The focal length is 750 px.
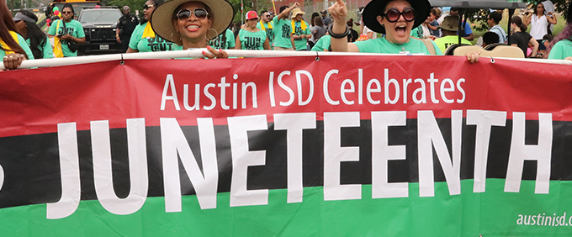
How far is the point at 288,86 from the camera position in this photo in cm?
388

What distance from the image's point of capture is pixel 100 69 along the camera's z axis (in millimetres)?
3604

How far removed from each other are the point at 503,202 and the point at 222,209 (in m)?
1.64

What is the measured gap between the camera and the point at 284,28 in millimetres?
15417

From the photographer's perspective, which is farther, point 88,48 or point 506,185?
point 88,48

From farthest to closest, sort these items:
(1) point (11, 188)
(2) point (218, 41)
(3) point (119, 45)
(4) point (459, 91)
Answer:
1. (3) point (119, 45)
2. (2) point (218, 41)
3. (4) point (459, 91)
4. (1) point (11, 188)

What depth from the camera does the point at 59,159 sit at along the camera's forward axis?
3.57 m

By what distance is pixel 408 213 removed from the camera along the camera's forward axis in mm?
4103

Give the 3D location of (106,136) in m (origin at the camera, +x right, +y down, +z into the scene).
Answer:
(-0.87, 0.09, 3.60)

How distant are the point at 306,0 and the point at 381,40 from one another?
146 feet

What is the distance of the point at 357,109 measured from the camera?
3.99 metres

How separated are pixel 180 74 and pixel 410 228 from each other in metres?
1.50

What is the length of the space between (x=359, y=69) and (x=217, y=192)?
39.0 inches

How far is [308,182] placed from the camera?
393 centimetres

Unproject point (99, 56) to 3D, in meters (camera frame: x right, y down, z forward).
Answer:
(-0.89, -0.30, 3.57)

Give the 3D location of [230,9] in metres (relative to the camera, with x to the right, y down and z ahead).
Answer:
(-0.34, -0.66, 4.58)

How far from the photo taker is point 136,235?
3659 millimetres

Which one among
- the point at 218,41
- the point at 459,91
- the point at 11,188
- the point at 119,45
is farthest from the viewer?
the point at 119,45

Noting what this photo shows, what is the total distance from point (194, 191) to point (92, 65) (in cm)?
79

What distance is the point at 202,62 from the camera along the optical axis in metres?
3.73

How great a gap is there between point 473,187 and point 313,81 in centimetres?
112

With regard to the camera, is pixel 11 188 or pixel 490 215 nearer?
pixel 11 188

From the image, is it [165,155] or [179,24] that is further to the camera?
[179,24]
